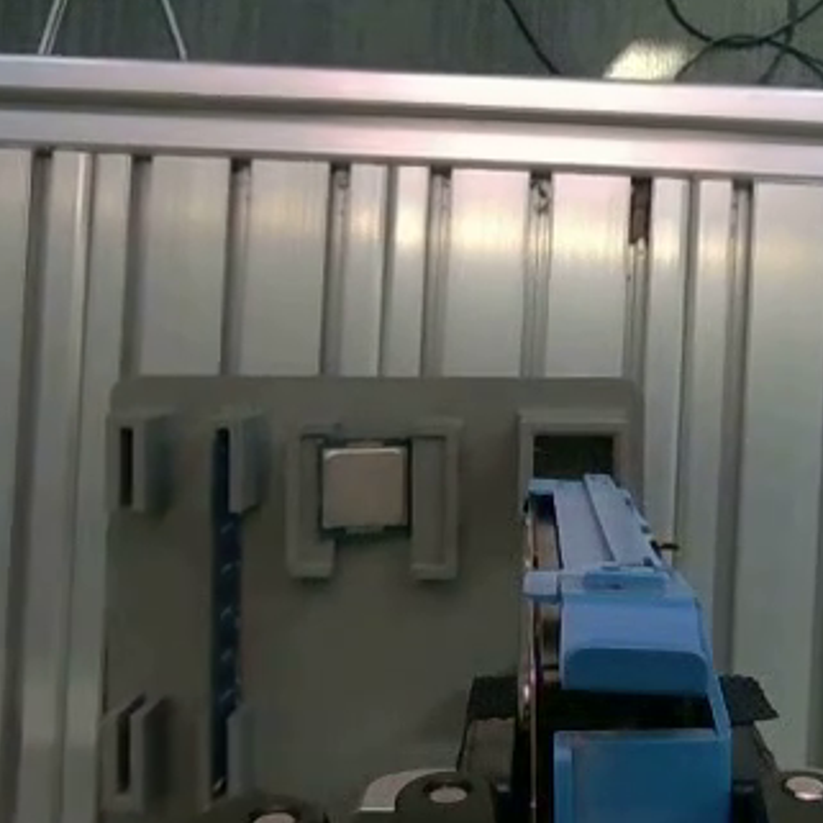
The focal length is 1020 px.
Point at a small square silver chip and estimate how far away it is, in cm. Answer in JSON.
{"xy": [362, 483], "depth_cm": 38.4}
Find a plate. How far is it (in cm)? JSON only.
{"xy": [373, 680], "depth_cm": 39.1}
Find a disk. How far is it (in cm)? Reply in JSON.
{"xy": [614, 667], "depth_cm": 12.8}
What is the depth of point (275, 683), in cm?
39.1
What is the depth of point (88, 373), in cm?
40.4
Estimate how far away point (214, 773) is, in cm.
37.0
